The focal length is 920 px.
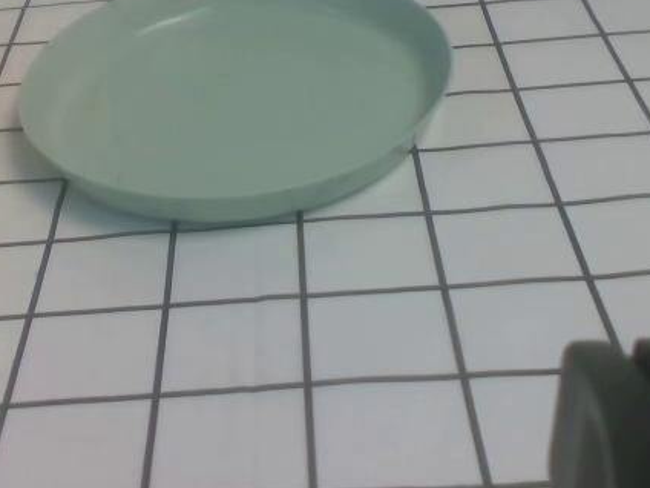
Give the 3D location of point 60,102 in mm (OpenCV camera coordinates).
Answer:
(-118, -63, 406)

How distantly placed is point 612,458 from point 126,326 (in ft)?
0.78

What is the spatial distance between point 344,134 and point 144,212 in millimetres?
94

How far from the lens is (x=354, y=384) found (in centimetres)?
28.7

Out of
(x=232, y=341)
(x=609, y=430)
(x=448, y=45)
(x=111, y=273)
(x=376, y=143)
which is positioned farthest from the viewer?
(x=448, y=45)

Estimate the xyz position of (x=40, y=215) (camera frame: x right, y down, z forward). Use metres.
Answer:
(-0.111, -0.011, 0.355)

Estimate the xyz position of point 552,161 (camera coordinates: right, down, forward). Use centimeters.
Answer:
(9.0, -3.3, 37.5)

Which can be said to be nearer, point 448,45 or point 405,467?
point 405,467

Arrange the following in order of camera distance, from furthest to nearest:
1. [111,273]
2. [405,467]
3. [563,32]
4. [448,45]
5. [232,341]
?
[563,32] > [448,45] > [111,273] > [232,341] > [405,467]

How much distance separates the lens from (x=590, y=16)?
0.47 meters

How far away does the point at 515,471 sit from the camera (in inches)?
10.35

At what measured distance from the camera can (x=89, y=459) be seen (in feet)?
0.88

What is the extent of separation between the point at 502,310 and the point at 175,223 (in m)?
0.12

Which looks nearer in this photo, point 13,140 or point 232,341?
point 232,341

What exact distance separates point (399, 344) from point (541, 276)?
60mm

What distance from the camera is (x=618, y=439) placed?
0.09 metres

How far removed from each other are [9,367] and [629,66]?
0.988 feet

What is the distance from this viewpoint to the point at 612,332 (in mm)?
304

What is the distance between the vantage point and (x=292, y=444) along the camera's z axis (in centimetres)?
27.0

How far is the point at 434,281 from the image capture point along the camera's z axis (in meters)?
0.32

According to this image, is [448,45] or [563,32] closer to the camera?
[448,45]

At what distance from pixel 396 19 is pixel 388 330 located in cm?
19.3

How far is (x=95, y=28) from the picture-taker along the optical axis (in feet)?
1.43
